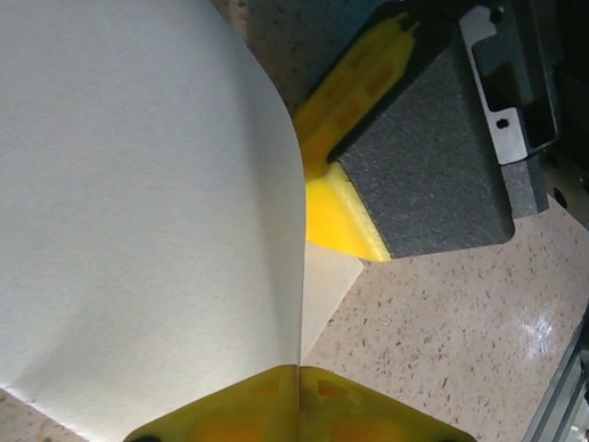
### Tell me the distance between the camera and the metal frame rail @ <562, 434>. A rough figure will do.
Roughly 32 centimetres.

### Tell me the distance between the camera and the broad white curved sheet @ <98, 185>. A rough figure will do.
Roughly 11 centimetres.

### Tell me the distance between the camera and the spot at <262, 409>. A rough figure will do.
Roughly 7 centimetres.

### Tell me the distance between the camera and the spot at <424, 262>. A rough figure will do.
Roughly 20 centimetres.

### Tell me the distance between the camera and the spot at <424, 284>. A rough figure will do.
Roughly 20 centimetres.

